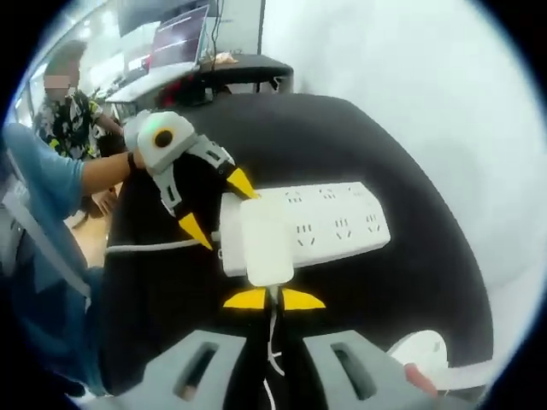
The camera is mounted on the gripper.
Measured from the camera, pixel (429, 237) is 232 mm away.
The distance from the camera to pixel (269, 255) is 122 mm.
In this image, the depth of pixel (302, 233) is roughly 187 mm.
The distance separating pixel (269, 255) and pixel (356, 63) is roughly 775 mm.
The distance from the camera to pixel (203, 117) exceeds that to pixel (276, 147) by 69 mm.
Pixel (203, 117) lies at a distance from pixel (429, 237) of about 562 mm.
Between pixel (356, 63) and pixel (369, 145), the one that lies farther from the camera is pixel (356, 63).
